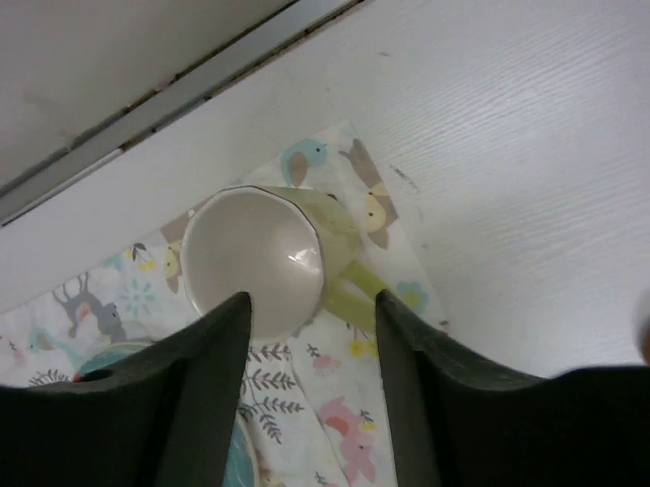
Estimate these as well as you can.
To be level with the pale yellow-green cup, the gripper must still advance 52 mm.
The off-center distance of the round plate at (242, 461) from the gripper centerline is 67 mm to the left.
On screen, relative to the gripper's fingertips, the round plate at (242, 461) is lower.
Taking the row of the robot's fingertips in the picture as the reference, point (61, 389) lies below it.
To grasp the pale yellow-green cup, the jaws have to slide left.
